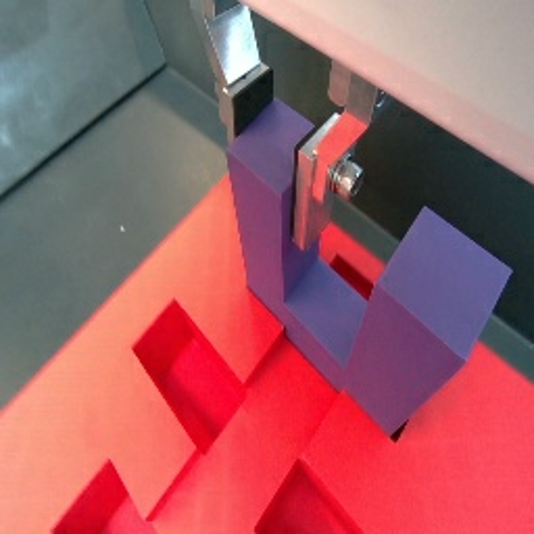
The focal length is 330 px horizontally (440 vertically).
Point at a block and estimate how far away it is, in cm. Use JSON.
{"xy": [426, 316], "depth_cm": 9.8}
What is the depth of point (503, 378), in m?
0.165
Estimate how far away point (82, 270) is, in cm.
28.7
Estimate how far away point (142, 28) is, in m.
0.393
